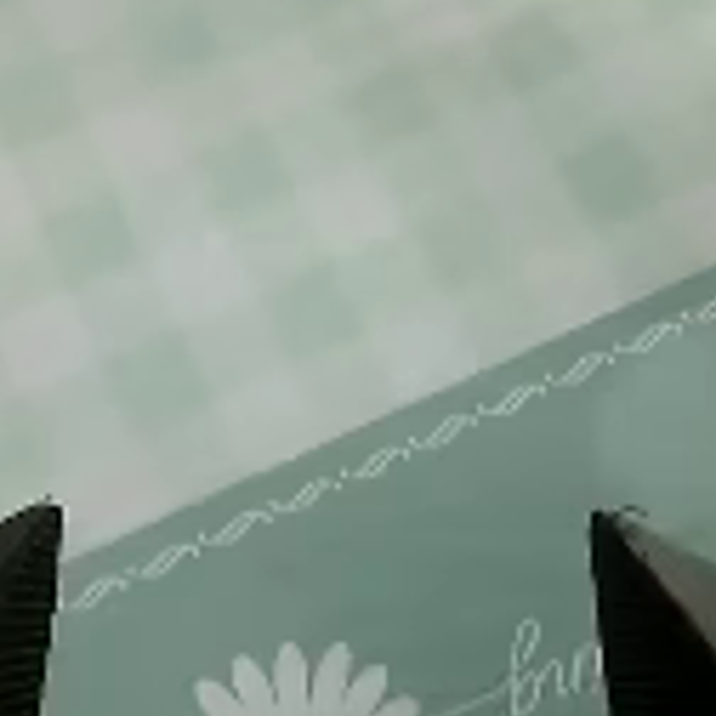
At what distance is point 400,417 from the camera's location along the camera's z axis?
0.620 m

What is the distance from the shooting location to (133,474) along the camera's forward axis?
612 mm

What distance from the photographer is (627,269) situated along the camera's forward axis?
2.100 feet

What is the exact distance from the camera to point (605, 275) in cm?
63.9

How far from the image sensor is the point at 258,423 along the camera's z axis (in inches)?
24.37

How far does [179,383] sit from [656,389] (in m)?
0.218

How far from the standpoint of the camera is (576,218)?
2.121 feet

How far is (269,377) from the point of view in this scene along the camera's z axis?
0.625 meters

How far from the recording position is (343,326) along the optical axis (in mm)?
631

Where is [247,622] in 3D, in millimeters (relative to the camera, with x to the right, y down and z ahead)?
(-48, 115, 595)

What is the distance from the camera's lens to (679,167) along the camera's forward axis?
0.654 m

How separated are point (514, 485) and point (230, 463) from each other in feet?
0.419

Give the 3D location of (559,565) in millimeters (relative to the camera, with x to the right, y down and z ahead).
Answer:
(89, 91, 604)

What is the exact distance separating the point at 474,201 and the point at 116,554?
233 mm

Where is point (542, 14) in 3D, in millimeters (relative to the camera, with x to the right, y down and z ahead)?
(91, -170, 674)

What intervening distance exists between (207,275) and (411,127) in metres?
0.122

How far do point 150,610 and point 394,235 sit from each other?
8.08 inches

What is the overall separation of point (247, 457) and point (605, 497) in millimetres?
161
